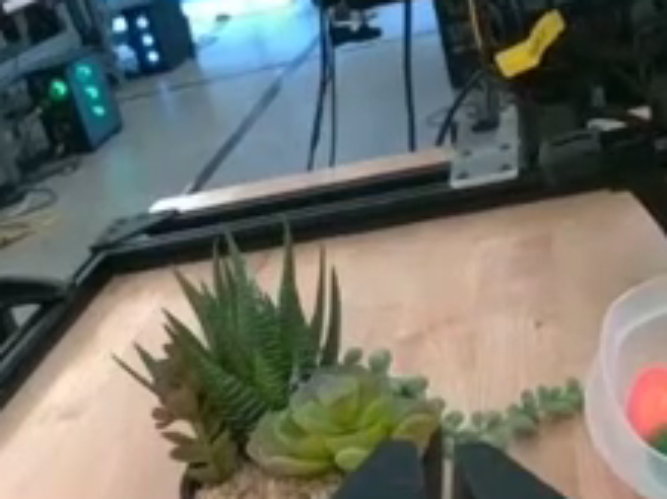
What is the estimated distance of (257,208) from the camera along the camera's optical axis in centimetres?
80.3

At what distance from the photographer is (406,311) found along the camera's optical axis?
23.52 inches

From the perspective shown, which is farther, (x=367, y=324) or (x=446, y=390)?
(x=367, y=324)

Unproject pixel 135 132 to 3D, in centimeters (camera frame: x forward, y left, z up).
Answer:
(457.9, 90.1, 52.9)

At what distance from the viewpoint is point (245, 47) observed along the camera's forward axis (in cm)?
531.3

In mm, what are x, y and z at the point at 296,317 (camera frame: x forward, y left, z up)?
(392, 14, -28)

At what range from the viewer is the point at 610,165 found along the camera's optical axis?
1.669ft

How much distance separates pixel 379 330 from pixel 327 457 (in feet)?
0.811

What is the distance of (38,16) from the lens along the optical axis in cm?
475.9

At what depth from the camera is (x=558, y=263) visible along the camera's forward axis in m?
0.602

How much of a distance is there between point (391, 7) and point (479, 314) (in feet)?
2.141

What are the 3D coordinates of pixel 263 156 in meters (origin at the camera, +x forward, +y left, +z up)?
(3.607, 0.250, 0.330)

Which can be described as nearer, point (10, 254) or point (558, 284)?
point (558, 284)

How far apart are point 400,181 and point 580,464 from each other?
0.385 meters

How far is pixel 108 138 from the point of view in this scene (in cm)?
465.2

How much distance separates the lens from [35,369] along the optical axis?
2.158 ft

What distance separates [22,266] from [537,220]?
112.68 inches

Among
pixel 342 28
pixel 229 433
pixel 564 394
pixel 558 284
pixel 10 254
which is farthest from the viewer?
pixel 10 254

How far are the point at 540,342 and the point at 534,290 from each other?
65mm

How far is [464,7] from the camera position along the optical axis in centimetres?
111.7

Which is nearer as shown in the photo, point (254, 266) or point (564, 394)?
point (564, 394)

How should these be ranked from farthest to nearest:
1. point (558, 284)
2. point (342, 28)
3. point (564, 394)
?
point (342, 28)
point (558, 284)
point (564, 394)

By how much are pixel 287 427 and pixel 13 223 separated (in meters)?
3.632
